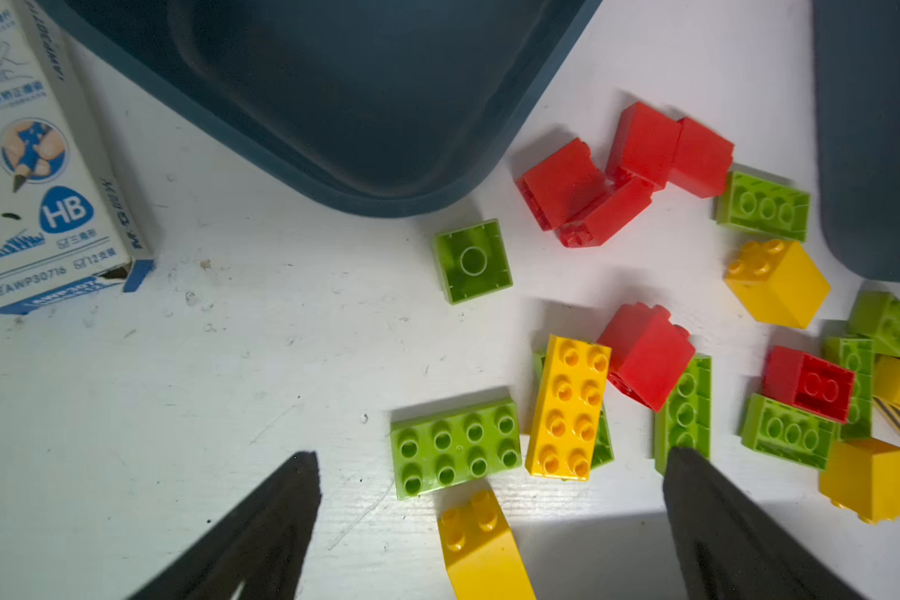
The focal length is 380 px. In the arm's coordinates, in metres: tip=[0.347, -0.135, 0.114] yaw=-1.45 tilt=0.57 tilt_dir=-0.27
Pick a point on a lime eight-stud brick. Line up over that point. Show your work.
Lime eight-stud brick: at (457, 446)
Spot straight below the gripper: (440, 372)
Offset right in the picture ≈ 0.007 m
Offset up in the picture ≈ -0.033 m
Picture right, in the arm's axes = (cos(yaw), sin(yaw)) = (cos(-1.45), sin(-1.45)) = (0.121, -0.993)
Picture up, in the arm's axes = (-sin(yaw), cos(yaw)) = (0.993, 0.121)
Move = offset right × picture right + offset up × picture up = 0.007 × (0.121, -0.993) + (-0.033) × (0.993, 0.121) = (-0.032, -0.011) m
Goal = tip + move = (0.347, -0.135) + (-0.032, -0.011) = (0.315, -0.146) m
Length of the move = √((-0.032)² + (-0.011)²) = 0.034 m
Lined up to begin with (within 0.02 m)? 0.034 ≥ 0.02, so no
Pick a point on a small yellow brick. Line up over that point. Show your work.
Small yellow brick: at (480, 544)
Spot straight below the gripper: (440, 372)
Offset right in the picture ≈ 0.015 m
Offset up in the picture ≈ -0.066 m
Picture right, in the arm's axes = (cos(yaw), sin(yaw)) = (cos(-1.45), sin(-1.45)) = (0.121, -0.993)
Picture up, in the arm's axes = (-sin(yaw), cos(yaw)) = (0.993, 0.121)
Move = offset right × picture right + offset up × picture up = 0.015 × (0.121, -0.993) + (-0.066) × (0.993, 0.121) = (-0.064, -0.023) m
Goal = tip + move = (0.347, -0.135) + (-0.064, -0.023) = (0.283, -0.158) m
Length of the move = √((-0.064)² + (-0.023)²) = 0.068 m
Lined up to begin with (within 0.02 m)? 0.068 ≥ 0.02, so no
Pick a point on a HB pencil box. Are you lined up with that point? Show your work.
HB pencil box: at (46, 166)
Spot straight below the gripper: (440, 372)
Offset right in the picture ≈ -0.153 m
Offset up in the picture ≈ 0.085 m
Picture right, in the arm's axes = (cos(yaw), sin(yaw)) = (cos(-1.45), sin(-1.45)) = (0.121, -0.993)
Picture up, in the arm's axes = (-sin(yaw), cos(yaw)) = (0.993, 0.121)
Move = offset right × picture right + offset up × picture up = -0.153 × (0.121, -0.993) + 0.085 × (0.993, 0.121) = (0.066, 0.162) m
Goal = tip + move = (0.347, -0.135) + (0.066, 0.162) = (0.413, 0.027) m
Length of the move = √(0.066² + 0.162²) = 0.175 m
Lined up (within 0.02 m)? 0.175 ≥ 0.02, so no
